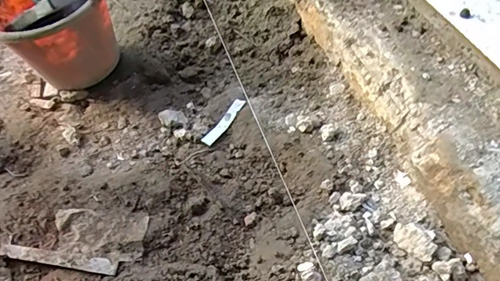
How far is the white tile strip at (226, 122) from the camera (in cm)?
75.3
